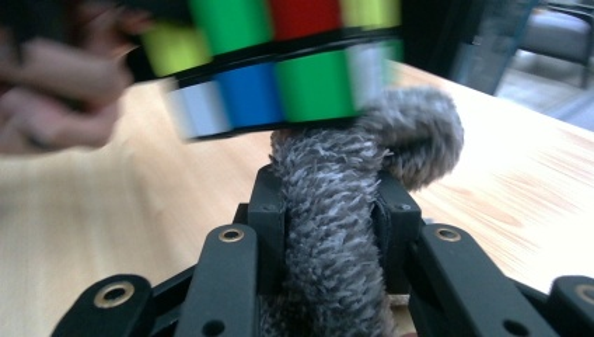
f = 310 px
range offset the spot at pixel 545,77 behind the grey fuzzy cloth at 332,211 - 2504 millimeters
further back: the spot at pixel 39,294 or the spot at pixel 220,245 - the spot at pixel 39,294
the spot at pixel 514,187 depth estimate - 270 millimeters
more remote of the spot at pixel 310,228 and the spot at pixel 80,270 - the spot at pixel 80,270
